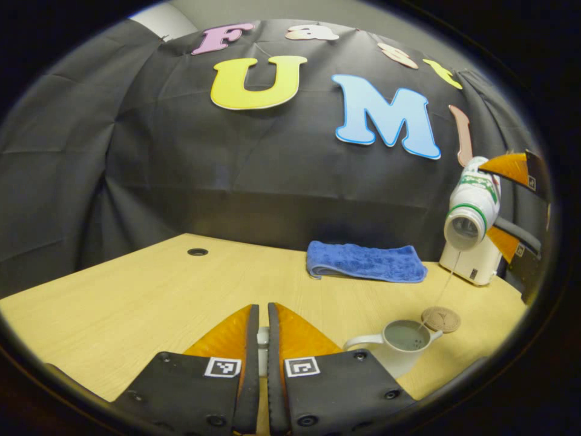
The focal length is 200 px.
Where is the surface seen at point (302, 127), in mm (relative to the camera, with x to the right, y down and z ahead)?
(46, -316, 535)

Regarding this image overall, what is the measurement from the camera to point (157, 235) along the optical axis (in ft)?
2.006

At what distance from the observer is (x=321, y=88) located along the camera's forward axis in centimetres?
51.1

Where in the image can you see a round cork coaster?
(440, 319)

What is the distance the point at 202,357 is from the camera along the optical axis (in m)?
0.056

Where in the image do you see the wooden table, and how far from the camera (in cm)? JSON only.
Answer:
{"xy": [114, 315], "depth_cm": 14.8}

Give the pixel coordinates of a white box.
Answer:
(471, 265)

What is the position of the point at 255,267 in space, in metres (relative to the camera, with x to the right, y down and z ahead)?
(-0.084, 0.137, 0.446)

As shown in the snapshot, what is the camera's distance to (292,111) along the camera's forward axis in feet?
1.732

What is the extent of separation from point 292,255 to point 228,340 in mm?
498

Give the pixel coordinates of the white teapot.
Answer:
(397, 350)

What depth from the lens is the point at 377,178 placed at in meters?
0.536

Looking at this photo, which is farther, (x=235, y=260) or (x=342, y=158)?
(x=342, y=158)

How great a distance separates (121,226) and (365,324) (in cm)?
85.2

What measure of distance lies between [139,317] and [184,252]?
1.015ft

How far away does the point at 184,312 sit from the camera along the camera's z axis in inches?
8.60

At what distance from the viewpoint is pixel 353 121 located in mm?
513

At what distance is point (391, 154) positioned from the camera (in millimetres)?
514

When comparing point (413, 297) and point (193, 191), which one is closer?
point (413, 297)

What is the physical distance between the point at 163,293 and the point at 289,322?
0.857ft

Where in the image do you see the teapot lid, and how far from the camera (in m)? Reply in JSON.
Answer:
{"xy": [262, 342], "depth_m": 0.082}

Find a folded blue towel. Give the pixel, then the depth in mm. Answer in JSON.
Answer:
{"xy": [365, 261], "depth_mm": 470}

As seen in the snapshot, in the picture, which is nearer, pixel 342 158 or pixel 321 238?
pixel 342 158
